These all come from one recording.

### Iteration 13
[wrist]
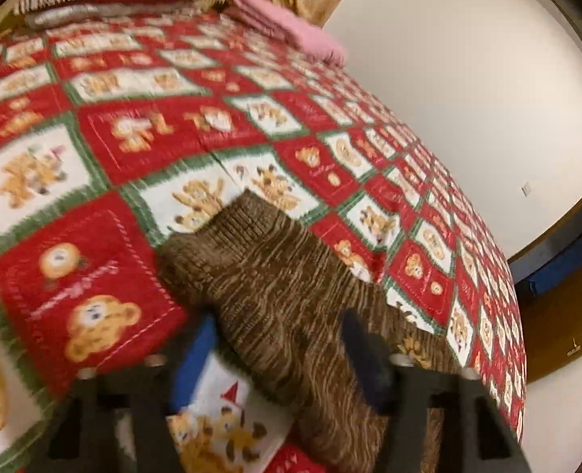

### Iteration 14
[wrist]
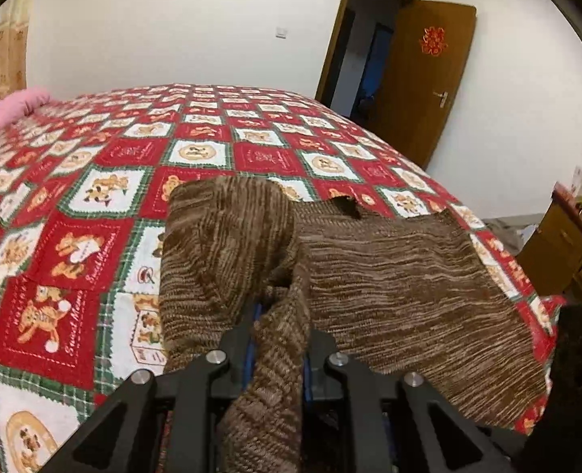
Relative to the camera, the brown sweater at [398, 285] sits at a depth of 17.0 centimetres.
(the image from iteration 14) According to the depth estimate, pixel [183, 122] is 39.4 centimetres from the camera.
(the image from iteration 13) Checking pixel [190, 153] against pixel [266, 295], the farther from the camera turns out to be pixel [190, 153].
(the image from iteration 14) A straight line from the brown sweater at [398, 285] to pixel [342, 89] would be 419.3 centimetres long.
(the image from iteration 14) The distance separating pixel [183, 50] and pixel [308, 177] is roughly 183.7 centimetres.
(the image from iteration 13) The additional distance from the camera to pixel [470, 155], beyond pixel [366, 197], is 117.7 centimetres.
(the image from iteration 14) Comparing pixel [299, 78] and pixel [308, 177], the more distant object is pixel [299, 78].
